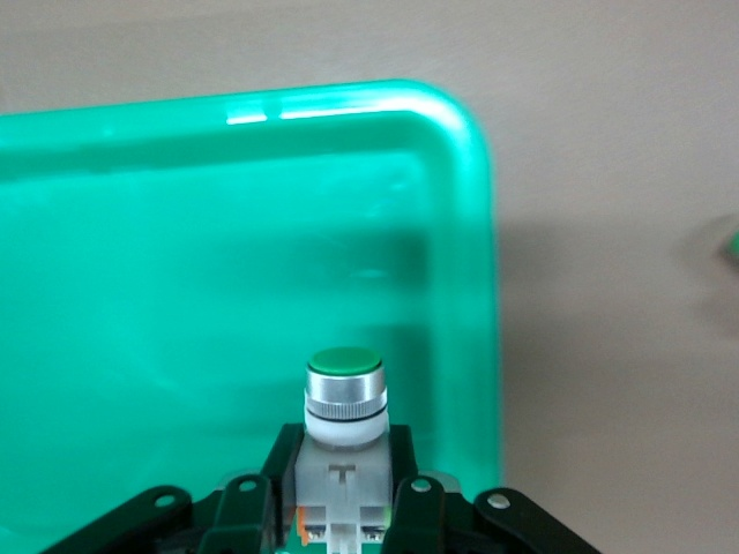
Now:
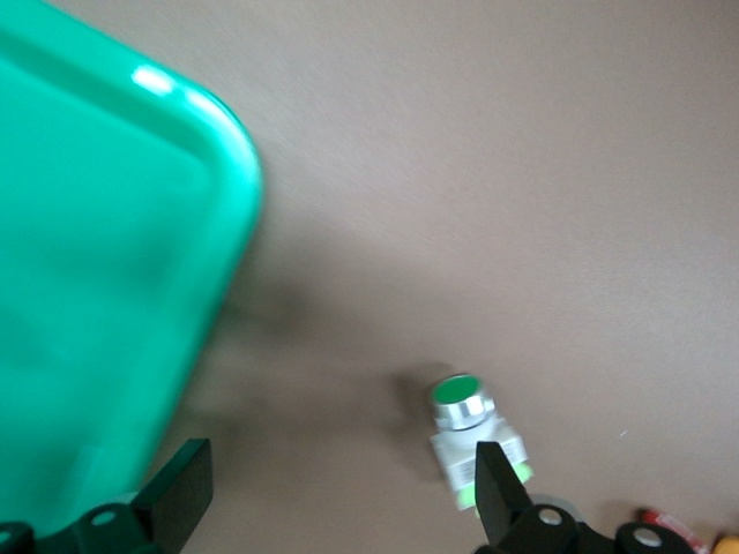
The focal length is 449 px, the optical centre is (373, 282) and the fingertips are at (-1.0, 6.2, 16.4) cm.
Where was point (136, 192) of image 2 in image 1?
[370, 208]
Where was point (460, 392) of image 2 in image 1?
out of view
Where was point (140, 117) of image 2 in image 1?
[347, 143]
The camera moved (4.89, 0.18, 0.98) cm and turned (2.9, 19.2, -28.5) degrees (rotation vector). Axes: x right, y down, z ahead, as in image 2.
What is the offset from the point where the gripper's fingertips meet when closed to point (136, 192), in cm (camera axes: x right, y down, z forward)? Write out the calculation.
Same point in image 1: (370, 208)
Lens distortion: small
With the camera's turn undone = (370, 208) rotated by (-2.9, -19.2, 28.5) degrees = (253, 198)
Parallax in x = 253 - 136 = 117 px
Pixels from centre = 253 - 373 = -120 px
Depth = (focal length * move right - pixels from centre * move ahead) / parallax = (449 * 4.89 - (-120) * 0.98) / 117 = (2195.61 - (-117.6)) / 117 = 2313.21 / 117 = 19.8 cm
Right of the camera = (x - centre x) * depth / focal length = (136 - 373) * 19.8 / 449 = -10.5 cm
Down from the camera = (y - centre y) * depth / focal length = (192 - 282) * 19.8 / 449 = -4.0 cm
Offset = (right, down, depth) - fingertips = (-10.5, -4.0, 19.8) - (-1.0, 6.2, 16.4) = (-9.5, -10.2, 3.4) cm
Between the fingers? no
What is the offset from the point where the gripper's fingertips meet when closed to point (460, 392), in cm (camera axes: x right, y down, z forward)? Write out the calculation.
Same point in image 1: out of view, so can't triangulate
Depth ≈ 22.0 cm
Right of the camera = (x - centre x) * depth / focal length = (460 - 373) * 22.0 / 449 = 4.3 cm
Down from the camera = (y - centre y) * depth / focal length = (392 - 282) * 22.0 / 449 = 5.4 cm
Offset = (right, down, depth) - fingertips = (4.3, 5.4, 22.0) - (-1.0, 6.2, 16.4) = (5.3, -0.8, 5.6) cm
Between the fingers? no
